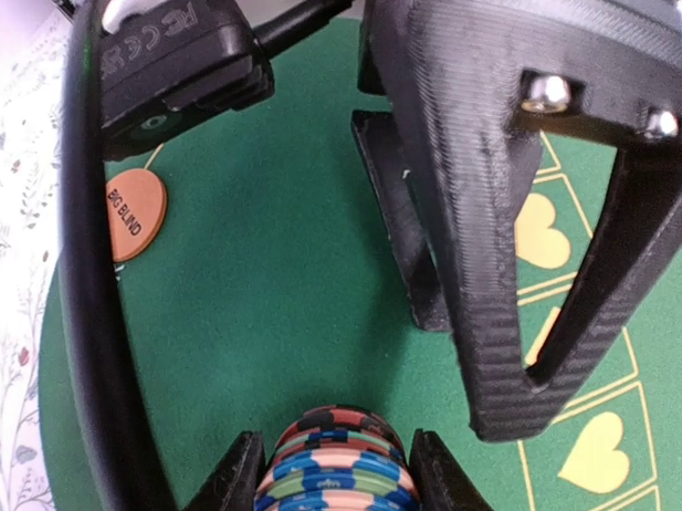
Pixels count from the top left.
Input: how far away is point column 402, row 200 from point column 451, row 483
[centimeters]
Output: I get 8.1 centimeters.
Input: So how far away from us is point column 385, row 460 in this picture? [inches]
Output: Looks like 2.9 inches.
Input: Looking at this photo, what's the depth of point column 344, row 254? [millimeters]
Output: The depth is 139 millimeters.
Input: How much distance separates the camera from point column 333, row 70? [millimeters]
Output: It's 168 millimeters away.
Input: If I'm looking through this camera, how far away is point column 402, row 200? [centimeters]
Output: Maybe 11.5 centimeters.
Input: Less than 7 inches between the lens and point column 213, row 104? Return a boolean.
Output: True
